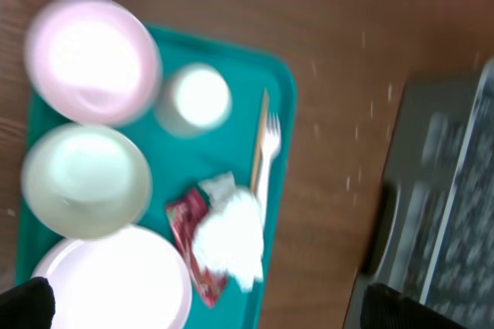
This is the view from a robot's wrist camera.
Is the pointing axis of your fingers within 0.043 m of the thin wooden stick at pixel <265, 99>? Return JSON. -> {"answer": false}
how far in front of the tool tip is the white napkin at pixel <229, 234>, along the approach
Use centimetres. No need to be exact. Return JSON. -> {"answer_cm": 25}
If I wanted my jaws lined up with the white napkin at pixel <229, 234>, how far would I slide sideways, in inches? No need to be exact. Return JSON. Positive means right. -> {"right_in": 1}
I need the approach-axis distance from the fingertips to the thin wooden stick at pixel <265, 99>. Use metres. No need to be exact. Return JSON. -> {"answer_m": 0.35}
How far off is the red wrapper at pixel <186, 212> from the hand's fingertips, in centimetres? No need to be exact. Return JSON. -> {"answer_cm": 30}
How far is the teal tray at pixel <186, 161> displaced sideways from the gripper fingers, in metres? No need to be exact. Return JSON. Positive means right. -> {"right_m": -0.03}
